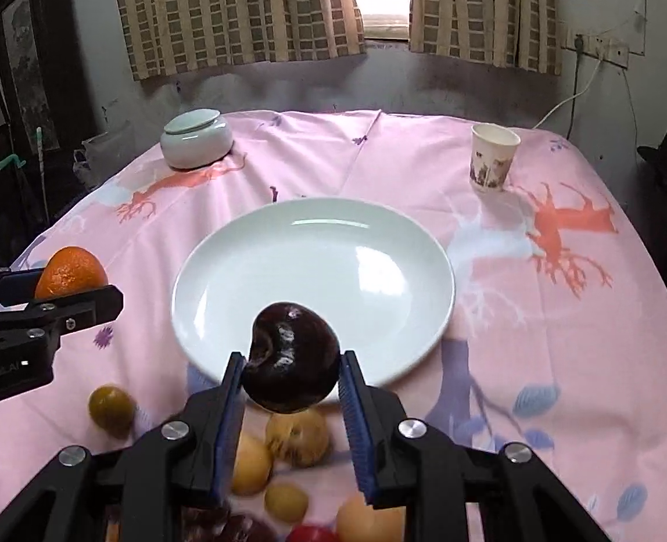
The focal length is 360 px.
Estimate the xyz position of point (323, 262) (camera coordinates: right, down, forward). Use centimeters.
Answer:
(-1.0, -0.9, 37.0)

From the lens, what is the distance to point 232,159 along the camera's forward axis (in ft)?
2.000

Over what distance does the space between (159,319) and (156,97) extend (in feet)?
4.455

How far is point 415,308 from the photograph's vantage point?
31.2cm

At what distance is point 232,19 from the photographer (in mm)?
939

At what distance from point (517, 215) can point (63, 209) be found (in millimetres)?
1913

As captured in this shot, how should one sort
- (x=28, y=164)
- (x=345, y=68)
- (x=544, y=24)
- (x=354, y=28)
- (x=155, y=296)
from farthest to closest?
(x=28, y=164)
(x=345, y=68)
(x=354, y=28)
(x=544, y=24)
(x=155, y=296)

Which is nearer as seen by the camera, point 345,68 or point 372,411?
point 372,411

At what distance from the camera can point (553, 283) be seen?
321mm

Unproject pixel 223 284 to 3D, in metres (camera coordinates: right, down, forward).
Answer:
(-0.111, 0.014, 0.350)

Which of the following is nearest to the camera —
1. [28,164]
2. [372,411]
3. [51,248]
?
[372,411]

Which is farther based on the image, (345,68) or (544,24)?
(345,68)

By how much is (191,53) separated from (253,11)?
314mm

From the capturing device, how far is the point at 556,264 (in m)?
0.340

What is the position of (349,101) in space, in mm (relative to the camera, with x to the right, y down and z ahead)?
(67, -591, 1152)

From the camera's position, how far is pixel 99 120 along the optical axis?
1.383m

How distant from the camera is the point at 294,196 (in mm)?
483

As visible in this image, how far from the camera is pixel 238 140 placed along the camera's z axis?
25.75 inches

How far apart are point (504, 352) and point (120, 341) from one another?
358 millimetres

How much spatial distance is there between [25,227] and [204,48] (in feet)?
4.846

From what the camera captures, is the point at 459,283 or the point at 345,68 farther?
the point at 345,68

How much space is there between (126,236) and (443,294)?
1.367 ft

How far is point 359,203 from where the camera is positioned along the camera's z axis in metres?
0.401
